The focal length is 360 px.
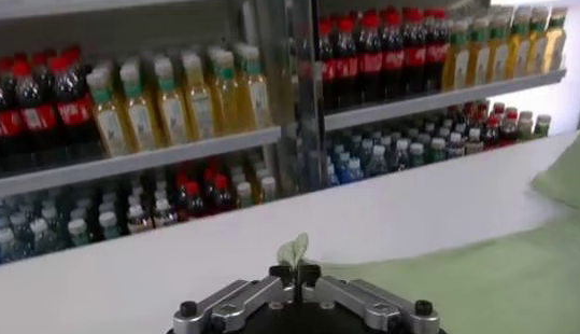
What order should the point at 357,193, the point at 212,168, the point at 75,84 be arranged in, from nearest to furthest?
the point at 357,193
the point at 75,84
the point at 212,168

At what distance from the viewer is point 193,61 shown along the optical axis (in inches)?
33.20

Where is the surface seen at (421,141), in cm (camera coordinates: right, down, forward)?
(43.4, -8.3, 119.5)

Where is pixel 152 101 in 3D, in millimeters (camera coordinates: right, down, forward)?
(-336, -158, 847)

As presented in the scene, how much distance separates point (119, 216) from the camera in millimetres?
923

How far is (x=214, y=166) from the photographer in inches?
40.74

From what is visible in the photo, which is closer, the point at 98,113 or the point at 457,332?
the point at 457,332

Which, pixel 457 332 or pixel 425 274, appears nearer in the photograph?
pixel 457 332

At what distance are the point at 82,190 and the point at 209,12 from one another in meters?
0.672

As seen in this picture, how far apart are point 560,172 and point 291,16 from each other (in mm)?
576

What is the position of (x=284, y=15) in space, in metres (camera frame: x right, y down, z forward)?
(-0.013, -0.325, 0.770)

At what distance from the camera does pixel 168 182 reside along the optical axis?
102.7 centimetres

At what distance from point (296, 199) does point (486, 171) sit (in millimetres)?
236

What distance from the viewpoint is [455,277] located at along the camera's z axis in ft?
0.924

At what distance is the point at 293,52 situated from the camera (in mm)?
781

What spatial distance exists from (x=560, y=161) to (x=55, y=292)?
527 mm

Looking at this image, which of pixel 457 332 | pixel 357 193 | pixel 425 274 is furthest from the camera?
pixel 357 193

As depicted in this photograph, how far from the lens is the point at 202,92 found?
85.7 cm

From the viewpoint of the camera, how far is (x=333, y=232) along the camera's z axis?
349 millimetres

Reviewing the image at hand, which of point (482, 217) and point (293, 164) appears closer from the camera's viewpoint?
point (482, 217)

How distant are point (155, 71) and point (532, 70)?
3.816 ft

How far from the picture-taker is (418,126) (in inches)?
51.69

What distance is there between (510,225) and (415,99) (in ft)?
2.502
